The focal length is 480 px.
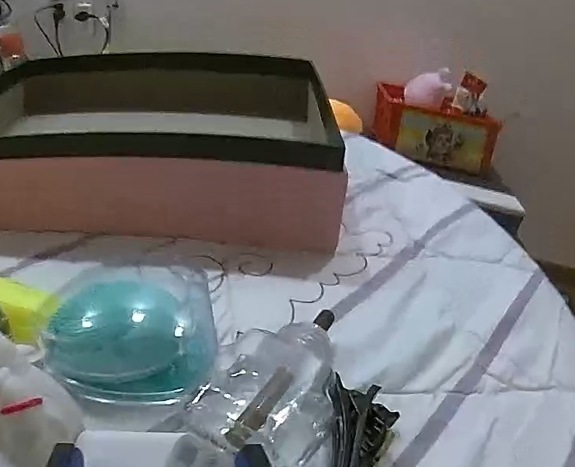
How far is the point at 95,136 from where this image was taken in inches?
8.74

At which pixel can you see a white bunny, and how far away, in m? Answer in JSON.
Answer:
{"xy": [2, 397], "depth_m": 0.104}

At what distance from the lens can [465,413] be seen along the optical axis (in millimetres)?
170

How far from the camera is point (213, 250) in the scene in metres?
0.244

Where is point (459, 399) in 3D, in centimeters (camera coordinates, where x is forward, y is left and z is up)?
(17.7, -7.2, -6.1)

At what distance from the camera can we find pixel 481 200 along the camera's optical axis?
1.145 m

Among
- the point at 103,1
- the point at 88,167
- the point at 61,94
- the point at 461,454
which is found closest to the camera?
the point at 461,454

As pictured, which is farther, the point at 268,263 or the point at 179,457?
the point at 268,263

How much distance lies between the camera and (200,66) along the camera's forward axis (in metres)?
0.426

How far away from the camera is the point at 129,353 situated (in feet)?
0.514

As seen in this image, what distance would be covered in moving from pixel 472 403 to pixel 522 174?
1.547 meters

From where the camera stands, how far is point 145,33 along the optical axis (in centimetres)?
130.6

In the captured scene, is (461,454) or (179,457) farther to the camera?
(461,454)

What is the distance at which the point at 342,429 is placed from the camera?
0.488 feet

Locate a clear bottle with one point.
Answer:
[274,389]

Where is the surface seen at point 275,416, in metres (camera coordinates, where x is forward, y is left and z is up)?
(0.146, 0.002, -0.058)

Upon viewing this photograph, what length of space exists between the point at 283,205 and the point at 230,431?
0.132 meters

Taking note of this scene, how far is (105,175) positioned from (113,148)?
0.016 metres

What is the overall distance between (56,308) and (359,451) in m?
0.122
